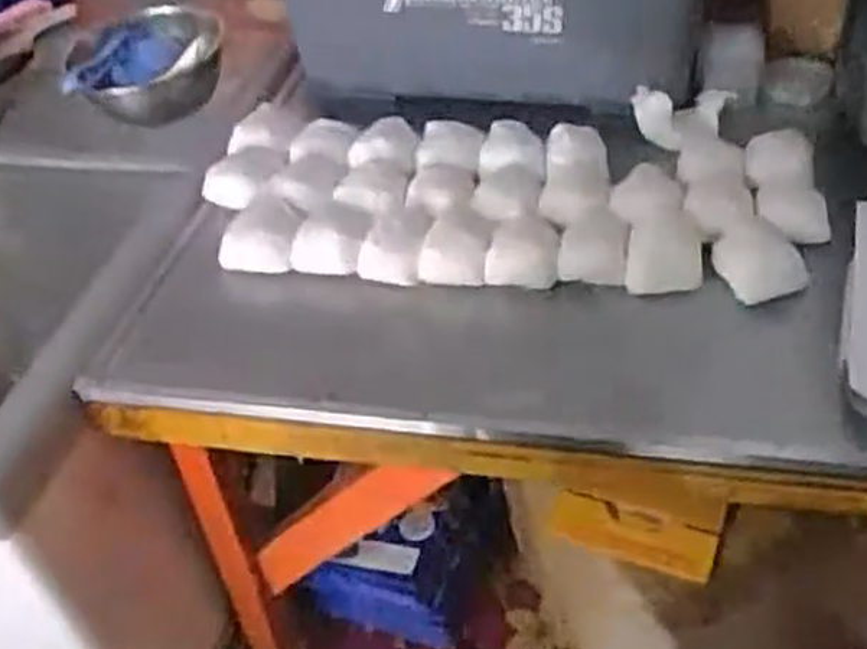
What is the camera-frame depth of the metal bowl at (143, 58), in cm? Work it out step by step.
Edge pixels: (65, 65), (220, 65)
Real size across the view ≈ 19.0 cm
Size in the image = 220 − 65 = 155 px
Focal length ≈ 1000 px
Depth = focal length × real size ÷ size in the image = 1000 × 19.0 ÷ 155 = 122.6 cm
